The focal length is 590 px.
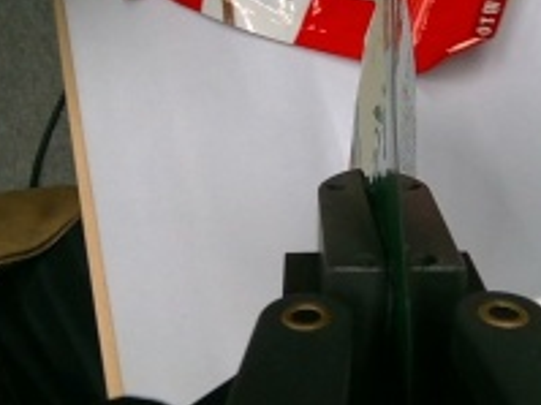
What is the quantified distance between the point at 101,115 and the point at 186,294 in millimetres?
113

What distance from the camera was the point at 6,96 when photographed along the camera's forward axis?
1.185 metres

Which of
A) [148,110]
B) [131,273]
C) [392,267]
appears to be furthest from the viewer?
[148,110]

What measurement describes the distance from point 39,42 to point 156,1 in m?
0.965

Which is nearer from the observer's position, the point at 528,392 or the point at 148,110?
the point at 528,392

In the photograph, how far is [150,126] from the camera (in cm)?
32.0

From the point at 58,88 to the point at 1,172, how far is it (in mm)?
189

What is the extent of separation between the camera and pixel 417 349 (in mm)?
78

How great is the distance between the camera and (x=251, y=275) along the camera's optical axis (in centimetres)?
28.3

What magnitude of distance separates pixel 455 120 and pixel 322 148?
0.218 ft

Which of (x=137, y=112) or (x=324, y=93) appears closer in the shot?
(x=324, y=93)

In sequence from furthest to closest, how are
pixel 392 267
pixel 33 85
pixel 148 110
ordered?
pixel 33 85
pixel 148 110
pixel 392 267

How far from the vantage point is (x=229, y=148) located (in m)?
0.305

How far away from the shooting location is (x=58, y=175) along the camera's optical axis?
43.30 inches

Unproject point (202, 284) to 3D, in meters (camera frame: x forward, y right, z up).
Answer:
(0.288, -0.032, -0.039)

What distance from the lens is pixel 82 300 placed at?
40.6 cm

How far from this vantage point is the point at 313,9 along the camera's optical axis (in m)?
0.313

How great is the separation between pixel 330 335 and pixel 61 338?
1.197ft

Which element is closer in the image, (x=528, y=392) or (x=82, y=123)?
(x=528, y=392)

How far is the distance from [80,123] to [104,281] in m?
0.091

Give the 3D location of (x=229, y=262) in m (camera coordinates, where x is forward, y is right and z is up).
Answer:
(0.288, -0.019, -0.028)

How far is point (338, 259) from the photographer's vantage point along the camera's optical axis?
0.267 ft

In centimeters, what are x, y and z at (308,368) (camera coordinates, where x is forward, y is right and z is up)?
(6.2, 0.4, -1.7)
